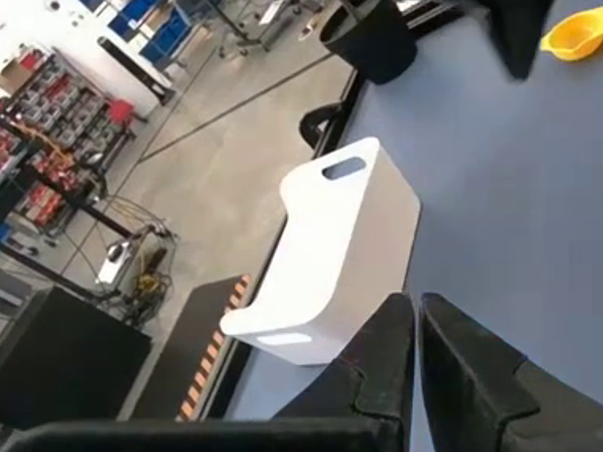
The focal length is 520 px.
Seen from the camera, the surface at <370, 30> lies at a depth of 0.671 m.
By my estimate, the surface at <107, 238> is 4.083 m from the camera.
Between the surface at <510, 254> and the surface at <286, 256>, the one lying at greater depth is the surface at <286, 256>.
The surface at <453, 291> lies at roughly 0.406 m from the camera.
The surface at <180, 206> has a depth from the camera of 4.139 m.
